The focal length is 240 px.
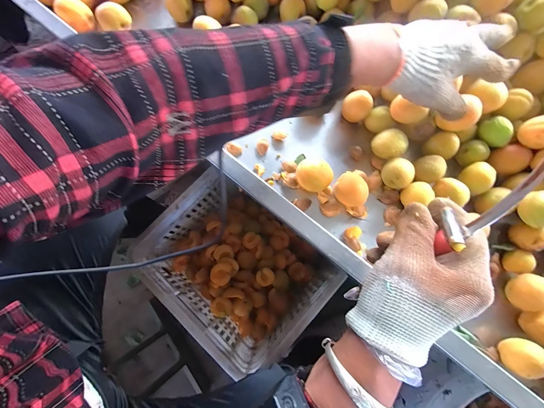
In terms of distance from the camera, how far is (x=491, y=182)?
333 millimetres

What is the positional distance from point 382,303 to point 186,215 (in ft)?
1.556

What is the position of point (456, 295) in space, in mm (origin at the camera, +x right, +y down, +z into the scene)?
(118, 58, 151)

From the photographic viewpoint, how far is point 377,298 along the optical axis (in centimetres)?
16.7

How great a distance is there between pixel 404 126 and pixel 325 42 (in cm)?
23.5

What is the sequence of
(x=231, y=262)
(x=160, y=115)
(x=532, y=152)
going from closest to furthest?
(x=160, y=115), (x=532, y=152), (x=231, y=262)

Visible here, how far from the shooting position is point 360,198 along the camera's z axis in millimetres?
342

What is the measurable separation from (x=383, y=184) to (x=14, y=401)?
1.414 feet

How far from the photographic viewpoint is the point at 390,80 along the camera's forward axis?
235 millimetres

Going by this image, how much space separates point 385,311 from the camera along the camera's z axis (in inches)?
6.35

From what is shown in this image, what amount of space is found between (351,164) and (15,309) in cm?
50.6

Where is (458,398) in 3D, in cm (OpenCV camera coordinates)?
(28.4, 29.6, 36.2)

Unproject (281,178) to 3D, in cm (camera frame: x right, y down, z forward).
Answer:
(1.4, -4.1, 37.5)

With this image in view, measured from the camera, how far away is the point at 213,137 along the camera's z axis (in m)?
0.186

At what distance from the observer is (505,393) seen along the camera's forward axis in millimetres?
277

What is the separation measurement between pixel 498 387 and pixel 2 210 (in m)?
0.470

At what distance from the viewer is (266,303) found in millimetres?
596

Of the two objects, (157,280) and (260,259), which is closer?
(157,280)

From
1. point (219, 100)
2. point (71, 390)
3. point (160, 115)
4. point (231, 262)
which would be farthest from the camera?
point (231, 262)

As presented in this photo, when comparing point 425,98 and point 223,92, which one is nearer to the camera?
point 223,92

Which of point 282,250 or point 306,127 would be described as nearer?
point 306,127

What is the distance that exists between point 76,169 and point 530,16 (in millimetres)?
565

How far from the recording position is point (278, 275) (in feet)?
1.990
